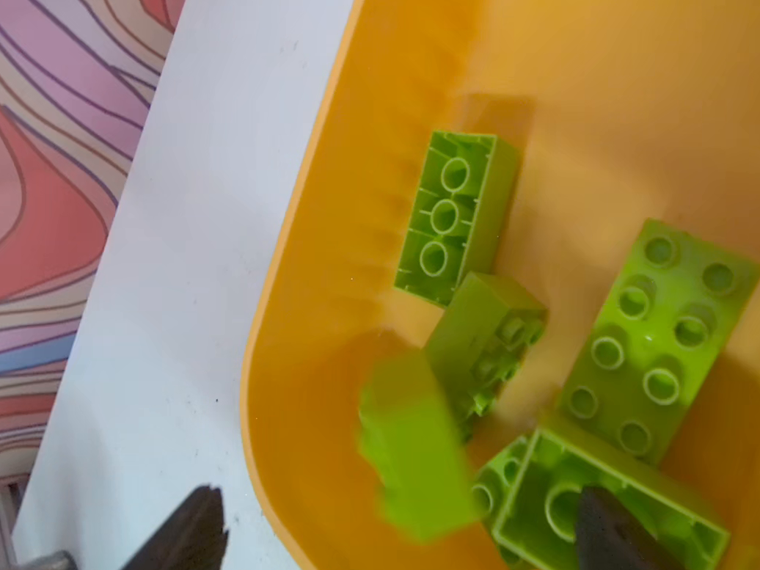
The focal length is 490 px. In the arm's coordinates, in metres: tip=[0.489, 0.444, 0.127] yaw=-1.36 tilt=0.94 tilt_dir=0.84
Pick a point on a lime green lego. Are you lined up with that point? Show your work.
Lime green lego: at (569, 462)
Where the gripper would land if it went straight down: (526, 461)
Offset right in the image ≈ 0.010 m
Offset up in the image ≈ 0.000 m
Image right, in the arm's axes = (cos(yaw), sin(yaw)) = (cos(-1.36), sin(-1.36)) = (0.209, -0.978)
Image up, in the arm's axes = (-sin(yaw), cos(yaw)) = (0.978, 0.209)
Move = offset right × image right + offset up × image up = 0.010 × (0.209, -0.978) + 0.000 × (0.978, 0.209) = (0.002, -0.010) m
New position = tip + move = (0.489, 0.444) + (0.002, -0.010) = (0.491, 0.434) m
Length of the move = √(0.002² + (-0.010)²) = 0.010 m
Lined up (within 0.02 m)? 0.010 < 0.02, so yes
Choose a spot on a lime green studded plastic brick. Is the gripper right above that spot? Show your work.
Lime green studded plastic brick: at (472, 163)
Where the gripper would land if it went straight down: (526, 461)
Offset right in the image ≈ -0.023 m
Offset up in the image ≈ 0.097 m
Image right, in the arm's axes = (cos(yaw), sin(yaw)) = (cos(-1.36), sin(-1.36)) = (0.209, -0.978)
Image up, in the arm's axes = (-sin(yaw), cos(yaw)) = (0.978, 0.209)
Move = offset right × image right + offset up × image up = -0.023 × (0.209, -0.978) + 0.097 × (0.978, 0.209) = (0.090, 0.043) m
New position = tip + move = (0.489, 0.444) + (0.090, 0.043) = (0.579, 0.487) m
Length of the move = √(0.090² + 0.043²) = 0.100 m
Lined up (within 0.02 m)? 0.100 ≥ 0.02, so no
